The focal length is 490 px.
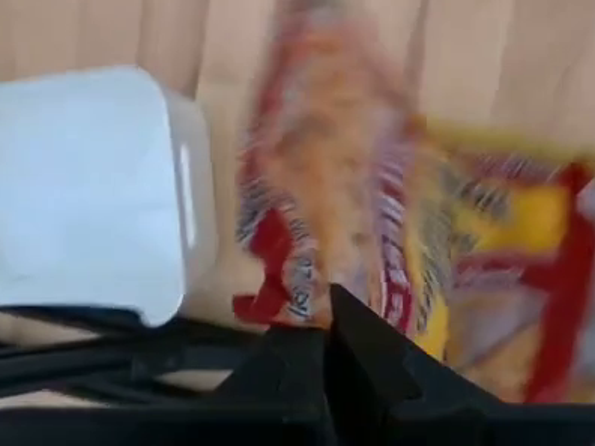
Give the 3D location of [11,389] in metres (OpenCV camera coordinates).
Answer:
(-0.150, 0.088, 0.249)

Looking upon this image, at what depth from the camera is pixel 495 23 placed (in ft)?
0.93

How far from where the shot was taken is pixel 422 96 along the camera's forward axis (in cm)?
29.7

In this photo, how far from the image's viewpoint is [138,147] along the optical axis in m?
0.26

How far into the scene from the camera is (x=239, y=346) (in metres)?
0.32

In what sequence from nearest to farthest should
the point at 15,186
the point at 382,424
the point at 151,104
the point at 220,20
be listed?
1. the point at 382,424
2. the point at 151,104
3. the point at 15,186
4. the point at 220,20

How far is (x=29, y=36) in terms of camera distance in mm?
335

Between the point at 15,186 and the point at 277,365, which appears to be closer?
the point at 277,365

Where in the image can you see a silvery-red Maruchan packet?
(328, 188)

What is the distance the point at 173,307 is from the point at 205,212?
6.1 centimetres

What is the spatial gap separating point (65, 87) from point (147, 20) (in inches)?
3.69

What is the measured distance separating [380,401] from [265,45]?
0.922ft

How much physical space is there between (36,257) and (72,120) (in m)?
0.09

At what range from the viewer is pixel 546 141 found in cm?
28.8

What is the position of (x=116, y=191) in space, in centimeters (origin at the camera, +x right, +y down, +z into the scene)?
(-10.0, -1.7, 26.6)

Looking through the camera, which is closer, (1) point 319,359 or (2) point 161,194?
(1) point 319,359

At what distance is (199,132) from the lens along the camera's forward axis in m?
0.29

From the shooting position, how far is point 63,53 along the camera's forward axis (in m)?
0.33
